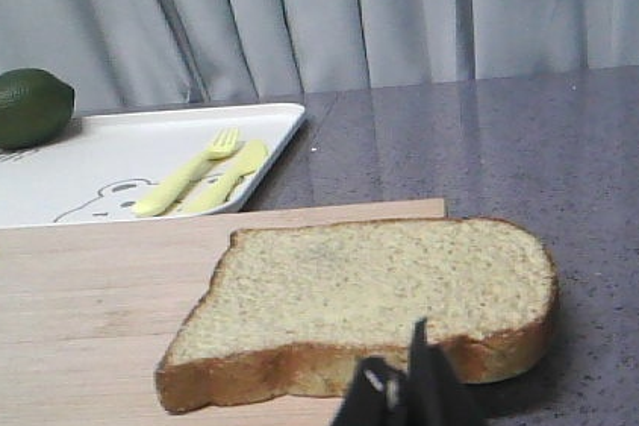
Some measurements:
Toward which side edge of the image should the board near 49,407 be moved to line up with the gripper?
right

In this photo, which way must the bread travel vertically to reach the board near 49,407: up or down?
down

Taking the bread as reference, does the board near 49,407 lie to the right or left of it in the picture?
left

